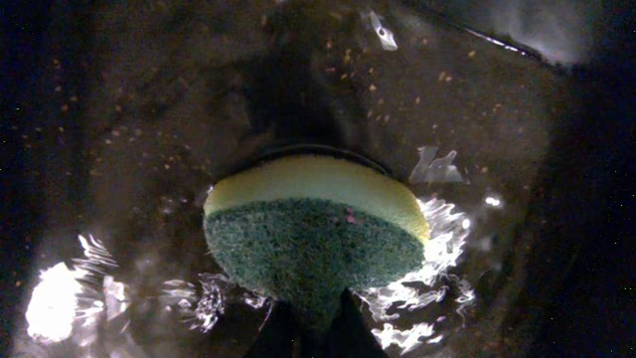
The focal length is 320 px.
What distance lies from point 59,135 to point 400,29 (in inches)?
3.71

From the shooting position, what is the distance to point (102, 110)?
0.084 metres

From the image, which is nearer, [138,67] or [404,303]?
[138,67]

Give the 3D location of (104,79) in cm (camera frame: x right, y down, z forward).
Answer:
(-5.5, -2.6, 8.2)

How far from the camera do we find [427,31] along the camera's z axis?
0.084 m

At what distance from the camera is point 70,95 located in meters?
0.082

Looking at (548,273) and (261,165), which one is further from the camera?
(548,273)

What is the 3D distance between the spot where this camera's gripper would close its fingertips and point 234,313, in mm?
27

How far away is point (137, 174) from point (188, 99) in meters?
0.025

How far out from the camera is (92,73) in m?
0.081

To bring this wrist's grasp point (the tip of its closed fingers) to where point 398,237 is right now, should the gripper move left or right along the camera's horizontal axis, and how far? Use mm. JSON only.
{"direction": "right", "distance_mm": 21}

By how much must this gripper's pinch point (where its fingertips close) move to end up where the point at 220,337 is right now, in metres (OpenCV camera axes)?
(-0.030, 0.016, 0.005)

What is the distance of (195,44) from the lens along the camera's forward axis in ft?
0.270

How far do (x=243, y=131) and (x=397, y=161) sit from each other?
4.3 cm

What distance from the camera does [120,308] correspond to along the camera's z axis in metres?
0.095

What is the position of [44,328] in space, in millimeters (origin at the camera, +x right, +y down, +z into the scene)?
(-81, 44, 94)

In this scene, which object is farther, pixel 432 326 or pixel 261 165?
pixel 432 326

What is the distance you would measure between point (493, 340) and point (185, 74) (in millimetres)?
128

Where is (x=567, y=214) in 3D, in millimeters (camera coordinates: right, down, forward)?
(79, 11, 102)

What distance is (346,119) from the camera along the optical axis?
86mm

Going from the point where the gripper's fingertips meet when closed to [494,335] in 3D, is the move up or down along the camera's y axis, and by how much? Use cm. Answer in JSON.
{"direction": "down", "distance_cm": 1.9}

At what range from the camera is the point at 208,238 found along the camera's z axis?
0.086 meters

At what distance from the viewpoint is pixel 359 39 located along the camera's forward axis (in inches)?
3.26

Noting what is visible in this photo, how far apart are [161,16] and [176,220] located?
54 mm

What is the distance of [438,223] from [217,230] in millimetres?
64
